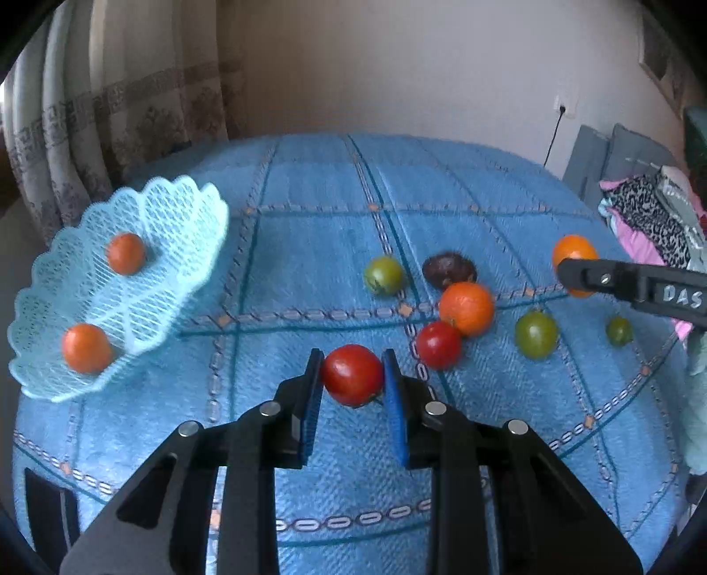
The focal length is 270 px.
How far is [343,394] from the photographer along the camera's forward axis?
109mm

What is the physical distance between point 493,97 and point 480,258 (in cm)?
117.3

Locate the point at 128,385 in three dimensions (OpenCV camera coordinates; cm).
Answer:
(-14.9, 6.3, 12.8)

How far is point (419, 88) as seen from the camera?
870 mm

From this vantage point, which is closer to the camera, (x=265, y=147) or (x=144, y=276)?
(x=144, y=276)

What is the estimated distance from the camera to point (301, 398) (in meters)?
0.09

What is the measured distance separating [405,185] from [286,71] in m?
0.91

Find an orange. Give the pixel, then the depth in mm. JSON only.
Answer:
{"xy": [465, 308], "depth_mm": 160}

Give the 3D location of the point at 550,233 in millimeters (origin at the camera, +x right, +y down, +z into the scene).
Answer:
(252, -72, 274)

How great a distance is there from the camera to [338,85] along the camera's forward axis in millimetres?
849

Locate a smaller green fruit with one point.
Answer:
(620, 331)

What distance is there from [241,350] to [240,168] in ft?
0.87

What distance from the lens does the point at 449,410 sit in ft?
0.25

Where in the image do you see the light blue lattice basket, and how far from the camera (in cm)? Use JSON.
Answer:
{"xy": [185, 212], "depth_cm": 20.1}

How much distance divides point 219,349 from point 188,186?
14.5 cm

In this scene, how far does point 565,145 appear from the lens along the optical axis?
1.01 m

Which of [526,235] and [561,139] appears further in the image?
[561,139]

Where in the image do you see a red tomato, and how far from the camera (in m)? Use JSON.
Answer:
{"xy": [352, 375], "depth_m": 0.108}

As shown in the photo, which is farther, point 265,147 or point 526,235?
point 265,147

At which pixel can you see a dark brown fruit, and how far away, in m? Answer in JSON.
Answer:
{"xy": [448, 270], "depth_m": 0.181}

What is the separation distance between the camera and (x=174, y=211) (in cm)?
20.4

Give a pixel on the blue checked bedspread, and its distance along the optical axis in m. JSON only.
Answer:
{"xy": [309, 247], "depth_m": 0.226}

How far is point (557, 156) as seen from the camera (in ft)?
3.48
